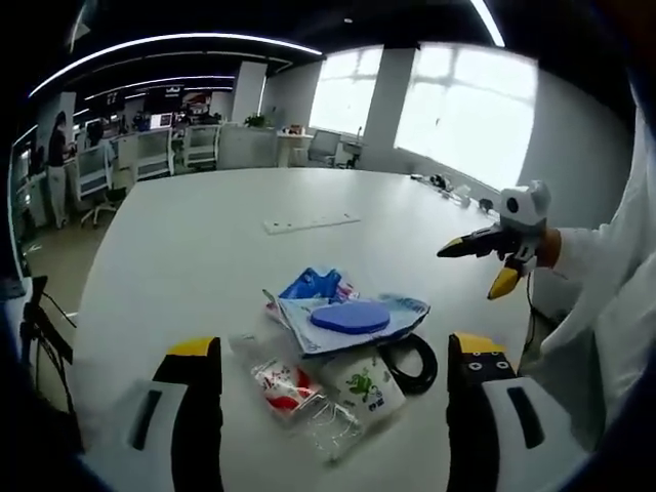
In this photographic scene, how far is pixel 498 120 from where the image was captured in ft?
5.162

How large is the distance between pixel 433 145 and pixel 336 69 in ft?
8.937

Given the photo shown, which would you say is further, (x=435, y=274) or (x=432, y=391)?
(x=435, y=274)

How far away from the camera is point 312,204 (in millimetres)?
684

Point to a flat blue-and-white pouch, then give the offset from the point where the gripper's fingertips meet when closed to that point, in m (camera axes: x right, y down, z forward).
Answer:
(315, 337), offset (-0.017, 0.042, 0.074)

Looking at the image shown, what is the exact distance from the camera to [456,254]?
1.017 ft

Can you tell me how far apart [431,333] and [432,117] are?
2.835 m

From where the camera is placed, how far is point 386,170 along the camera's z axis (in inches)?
116.12

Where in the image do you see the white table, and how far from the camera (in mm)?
(185,245), 376 mm

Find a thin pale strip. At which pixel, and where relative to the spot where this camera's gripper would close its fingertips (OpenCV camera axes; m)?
[311, 220], offset (-0.062, -0.113, 0.457)

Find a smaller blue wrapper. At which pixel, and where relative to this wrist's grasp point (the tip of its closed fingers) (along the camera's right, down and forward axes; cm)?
(313, 285), offset (-3.4, 1.9, 23.4)

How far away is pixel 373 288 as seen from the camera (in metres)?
0.394

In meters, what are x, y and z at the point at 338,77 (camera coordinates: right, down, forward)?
(0.078, -3.250, 3.307)

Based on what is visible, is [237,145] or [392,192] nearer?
[392,192]

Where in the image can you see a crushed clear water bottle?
(297, 400)

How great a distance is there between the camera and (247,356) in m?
0.194

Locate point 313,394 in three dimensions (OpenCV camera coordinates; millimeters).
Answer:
(-20, 138, 163)

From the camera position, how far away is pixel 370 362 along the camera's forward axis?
19.7 centimetres

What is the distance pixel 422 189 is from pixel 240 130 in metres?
1.381

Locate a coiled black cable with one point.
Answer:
[415,361]

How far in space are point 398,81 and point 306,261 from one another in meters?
3.248

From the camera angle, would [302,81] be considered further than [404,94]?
Yes

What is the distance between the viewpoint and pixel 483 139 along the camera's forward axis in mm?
1803
